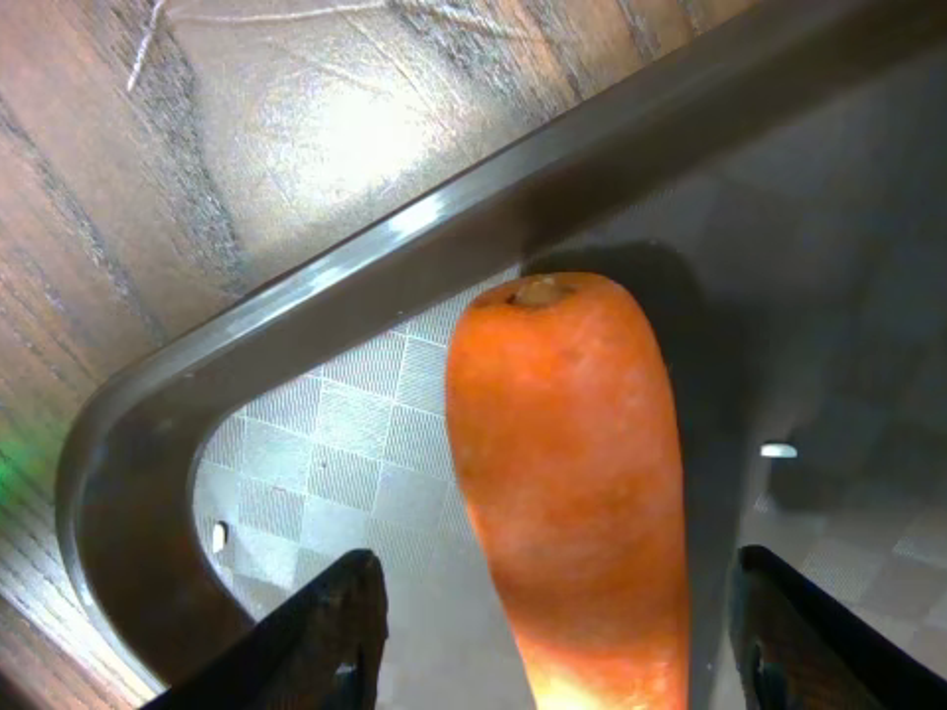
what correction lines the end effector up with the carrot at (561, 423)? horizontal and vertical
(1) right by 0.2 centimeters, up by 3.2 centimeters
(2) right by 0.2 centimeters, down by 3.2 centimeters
(1)
